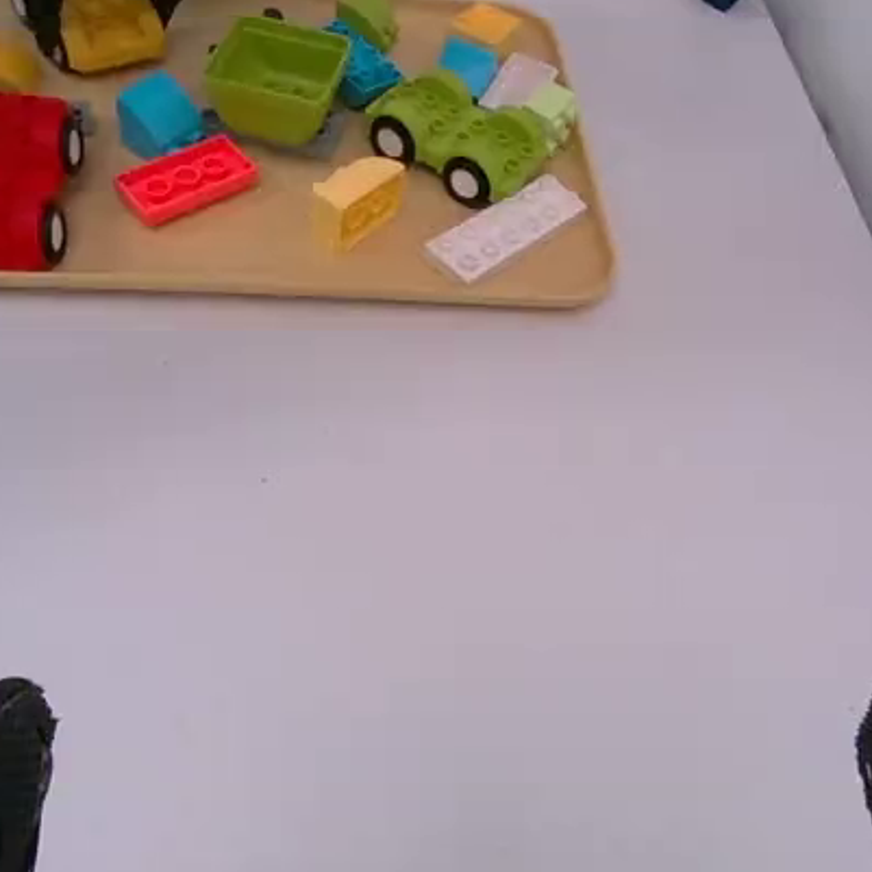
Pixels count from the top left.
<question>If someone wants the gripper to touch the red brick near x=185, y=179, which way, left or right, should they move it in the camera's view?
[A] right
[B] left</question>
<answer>B</answer>
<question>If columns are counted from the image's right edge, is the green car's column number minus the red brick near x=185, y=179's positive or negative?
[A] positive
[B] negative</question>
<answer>B</answer>
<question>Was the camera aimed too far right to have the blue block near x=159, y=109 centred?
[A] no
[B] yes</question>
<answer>B</answer>
